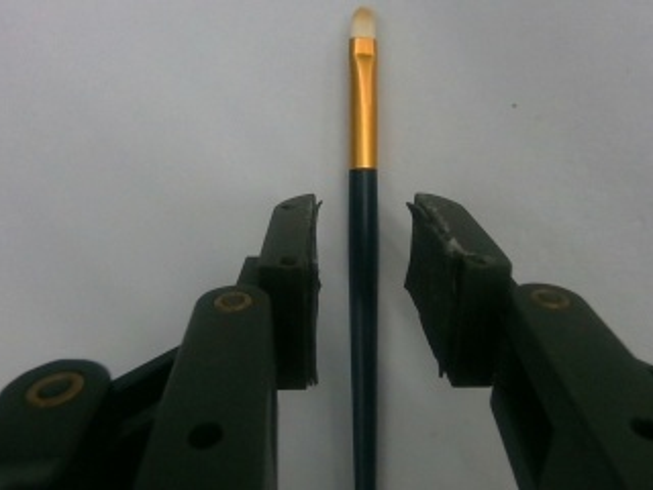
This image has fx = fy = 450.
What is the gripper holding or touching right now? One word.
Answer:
Nothing
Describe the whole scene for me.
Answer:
A slim brush with a dark handle, gold ferrule and pale bristles lies on a plain whitish surface, bristles pointing to the top of the view. Two black gripper fingers are open on either side of its handle.
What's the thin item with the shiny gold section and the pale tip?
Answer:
It's a small brush, like a paint or makeup brush.
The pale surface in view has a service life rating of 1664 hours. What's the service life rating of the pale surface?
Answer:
It's rated for 1664 hours.
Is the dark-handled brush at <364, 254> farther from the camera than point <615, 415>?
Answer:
yes
